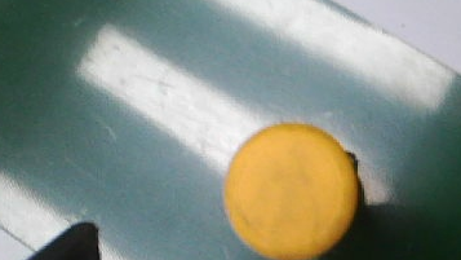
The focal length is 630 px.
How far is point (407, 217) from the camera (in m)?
0.243
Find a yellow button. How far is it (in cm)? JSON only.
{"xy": [291, 193], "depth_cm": 15.9}
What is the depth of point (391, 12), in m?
0.334
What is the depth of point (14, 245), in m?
0.326
